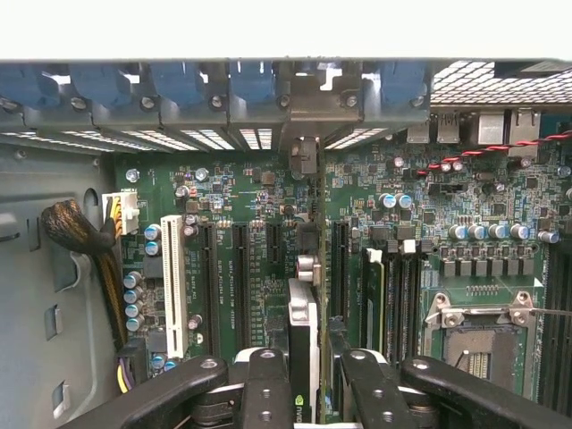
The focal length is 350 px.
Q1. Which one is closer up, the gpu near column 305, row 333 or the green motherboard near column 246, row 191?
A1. The gpu sits closer.

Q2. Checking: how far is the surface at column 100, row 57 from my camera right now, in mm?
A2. That's 64 millimetres.

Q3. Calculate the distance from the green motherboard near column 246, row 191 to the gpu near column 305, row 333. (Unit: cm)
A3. roughly 10.7 centimetres

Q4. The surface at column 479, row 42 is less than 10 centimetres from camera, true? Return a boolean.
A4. True

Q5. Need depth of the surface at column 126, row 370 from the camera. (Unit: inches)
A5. 7.8 inches.

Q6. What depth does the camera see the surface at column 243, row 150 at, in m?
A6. 0.213 metres from the camera.

